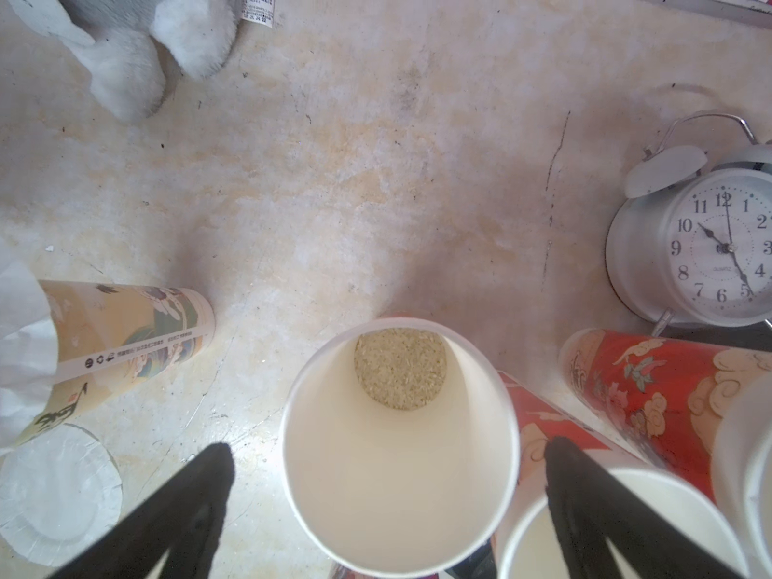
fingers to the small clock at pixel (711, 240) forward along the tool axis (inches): 6
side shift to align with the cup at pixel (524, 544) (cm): 5 right
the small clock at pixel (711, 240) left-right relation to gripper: right
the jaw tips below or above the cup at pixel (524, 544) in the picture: above
